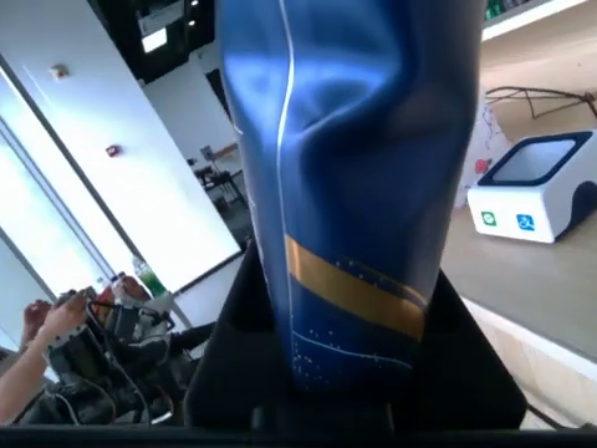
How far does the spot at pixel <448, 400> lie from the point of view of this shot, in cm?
6.7 centimeters
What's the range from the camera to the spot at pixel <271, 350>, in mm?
74 millimeters
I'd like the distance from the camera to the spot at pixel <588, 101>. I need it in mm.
619 millimeters
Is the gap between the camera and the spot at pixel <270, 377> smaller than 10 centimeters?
yes
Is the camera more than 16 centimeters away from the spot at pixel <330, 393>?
no
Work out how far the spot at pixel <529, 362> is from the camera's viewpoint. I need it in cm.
32.5 centimeters
